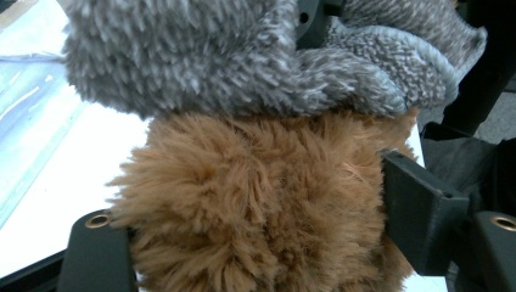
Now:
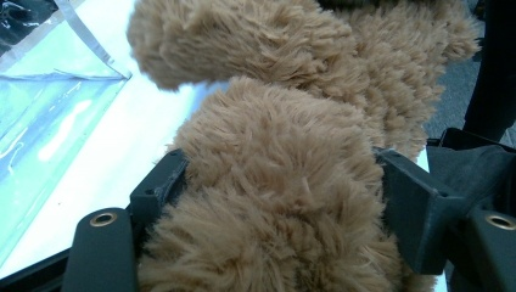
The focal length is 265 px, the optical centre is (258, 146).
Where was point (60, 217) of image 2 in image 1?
[44, 206]
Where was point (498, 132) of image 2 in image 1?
[473, 126]
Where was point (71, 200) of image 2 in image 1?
[55, 188]
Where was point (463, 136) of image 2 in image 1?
[442, 130]
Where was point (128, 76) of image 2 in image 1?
hidden
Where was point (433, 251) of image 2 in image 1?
on the gripper
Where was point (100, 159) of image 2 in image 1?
[87, 146]
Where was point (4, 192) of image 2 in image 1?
out of view
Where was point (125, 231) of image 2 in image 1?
on the gripper
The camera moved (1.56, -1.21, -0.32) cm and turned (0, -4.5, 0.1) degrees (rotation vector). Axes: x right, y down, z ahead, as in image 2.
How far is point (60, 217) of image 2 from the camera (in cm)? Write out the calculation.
Same point in image 1: (44, 206)
Lens distortion: small
Without the rotation = (44, 206) rotated by (0, 4.5, -0.1) degrees = (76, 203)
Shift in x = 76 - 60 = 16 px
Pixels from centre = 76 - 258 = -182 px
Depth = (focal length * move right - pixels from centre * move ahead) / shift = (265 * 1.56 - (-182) * (-0.32)) / 16 = (413.4 - 58.24) / 16 = 355.16 / 16 = 22.2 cm
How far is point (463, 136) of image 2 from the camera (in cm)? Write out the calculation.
Same point in image 1: (442, 130)
Lens distortion: small
Without the rotation = (442, 130) rotated by (0, 4.5, -0.1) degrees = (475, 129)
Shift in x = 475 - 463 = 12 px
Pixels from centre = 475 - 258 = 217 px
Depth = (focal length * move right - pixels from centre * move ahead) / shift = (265 * 1.56 - 217 * (-0.32)) / 12 = (413.4 - (-69.44)) / 12 = 482.84 / 12 = 40.2 cm
